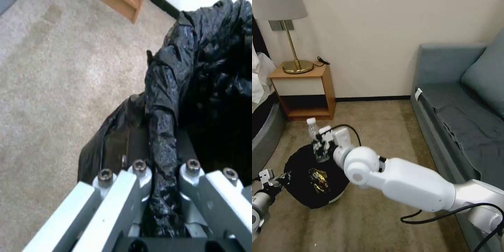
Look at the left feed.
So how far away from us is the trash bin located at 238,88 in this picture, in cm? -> The trash bin located at 238,88 sits about 17.5 centimeters away.
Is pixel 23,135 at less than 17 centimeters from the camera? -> No.
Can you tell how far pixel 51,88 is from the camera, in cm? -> Estimated at 48.5 centimeters.
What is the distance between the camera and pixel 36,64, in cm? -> I'd estimate 50.0 centimeters.
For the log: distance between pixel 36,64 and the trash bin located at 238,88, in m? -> About 0.503 meters, straight-line.
